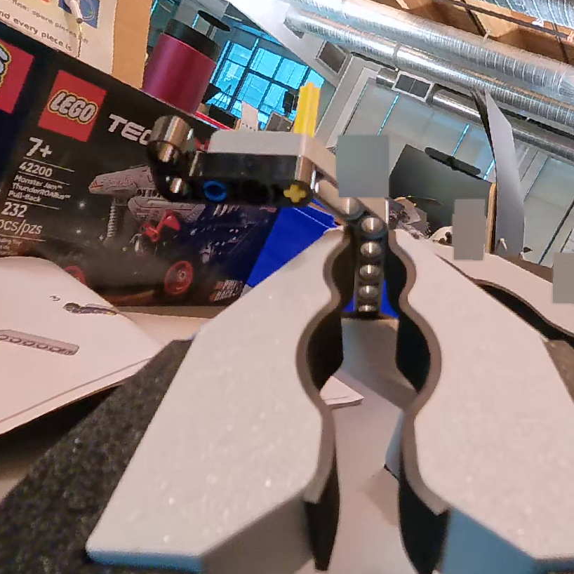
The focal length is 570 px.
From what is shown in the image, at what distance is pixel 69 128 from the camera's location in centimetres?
31.8

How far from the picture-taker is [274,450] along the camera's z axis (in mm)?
77

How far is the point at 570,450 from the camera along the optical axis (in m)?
0.071

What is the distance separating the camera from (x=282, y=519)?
0.069m

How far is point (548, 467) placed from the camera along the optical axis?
0.069 m

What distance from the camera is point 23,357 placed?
0.813 ft

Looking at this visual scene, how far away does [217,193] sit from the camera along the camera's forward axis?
0.396ft

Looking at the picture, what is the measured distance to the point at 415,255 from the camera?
0.117 m
